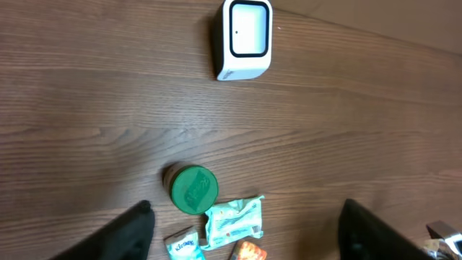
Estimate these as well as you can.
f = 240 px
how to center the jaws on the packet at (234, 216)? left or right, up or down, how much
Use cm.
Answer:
right: 0.6 cm / down: 23.4 cm
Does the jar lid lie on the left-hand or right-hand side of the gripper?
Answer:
left
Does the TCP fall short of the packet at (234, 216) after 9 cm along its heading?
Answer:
yes
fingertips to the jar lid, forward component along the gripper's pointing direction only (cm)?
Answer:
around 18.2 cm
